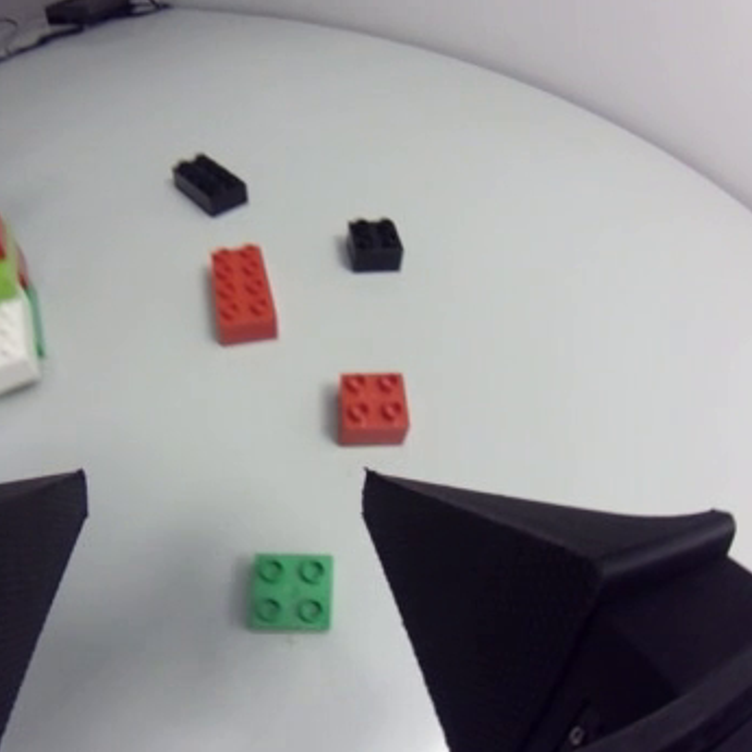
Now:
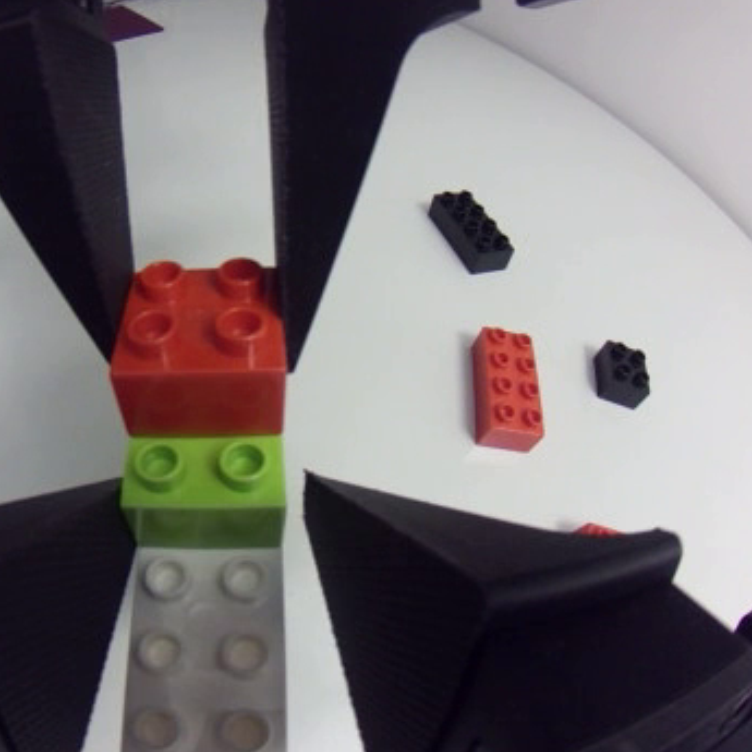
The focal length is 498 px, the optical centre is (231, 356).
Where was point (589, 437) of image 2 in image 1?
[342, 309]
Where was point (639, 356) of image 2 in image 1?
[387, 224]
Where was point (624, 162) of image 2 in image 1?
[391, 73]
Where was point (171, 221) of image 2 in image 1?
out of view
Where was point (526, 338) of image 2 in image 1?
[252, 247]
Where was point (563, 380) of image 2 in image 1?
[310, 270]
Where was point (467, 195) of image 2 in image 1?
[202, 156]
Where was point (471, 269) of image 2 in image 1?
[212, 212]
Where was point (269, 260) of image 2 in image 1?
[41, 267]
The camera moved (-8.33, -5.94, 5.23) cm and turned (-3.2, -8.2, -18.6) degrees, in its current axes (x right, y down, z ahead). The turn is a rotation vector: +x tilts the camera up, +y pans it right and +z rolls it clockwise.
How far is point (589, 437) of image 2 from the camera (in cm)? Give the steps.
Match in image 1: (342, 309)
Lens distortion: too large to triangulate
Estimated depth ≈ 22.2 cm
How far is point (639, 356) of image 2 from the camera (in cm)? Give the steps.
Match in image 1: (387, 224)
Lens distortion: too large to triangulate
Estimated depth ≈ 22.8 cm
